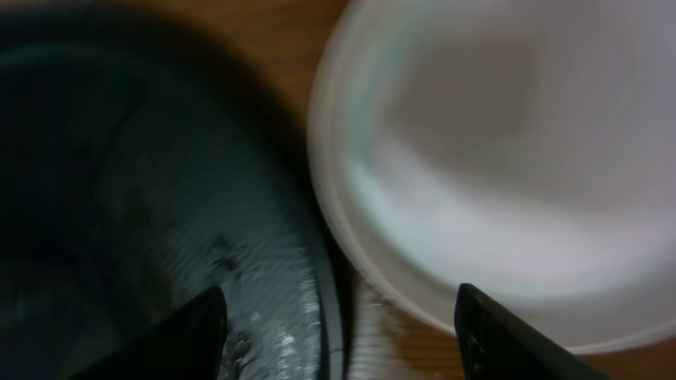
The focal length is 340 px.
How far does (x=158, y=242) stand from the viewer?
204 millimetres

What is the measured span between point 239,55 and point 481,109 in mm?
130

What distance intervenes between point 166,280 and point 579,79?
0.241m

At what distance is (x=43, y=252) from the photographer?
0.221 m

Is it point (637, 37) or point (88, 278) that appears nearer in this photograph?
point (637, 37)

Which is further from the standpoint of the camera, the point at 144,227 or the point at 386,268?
the point at 144,227

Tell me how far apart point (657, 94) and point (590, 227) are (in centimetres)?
6.3

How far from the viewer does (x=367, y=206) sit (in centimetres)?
17.1

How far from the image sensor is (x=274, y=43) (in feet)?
0.604

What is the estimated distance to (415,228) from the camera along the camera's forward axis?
0.571 feet

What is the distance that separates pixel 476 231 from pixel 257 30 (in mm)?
157

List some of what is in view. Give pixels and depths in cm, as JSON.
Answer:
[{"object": "plates", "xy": [496, 137], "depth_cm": 16.3}]

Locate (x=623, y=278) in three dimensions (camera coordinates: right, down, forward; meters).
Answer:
(0.132, 0.041, 0.155)

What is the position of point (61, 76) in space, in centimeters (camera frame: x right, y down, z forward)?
(-16.6, -6.8, 20.6)

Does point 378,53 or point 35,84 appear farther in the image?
point 35,84

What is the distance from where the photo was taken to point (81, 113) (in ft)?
0.677

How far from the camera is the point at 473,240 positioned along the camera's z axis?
0.559 feet

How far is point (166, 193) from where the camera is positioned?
0.200 metres
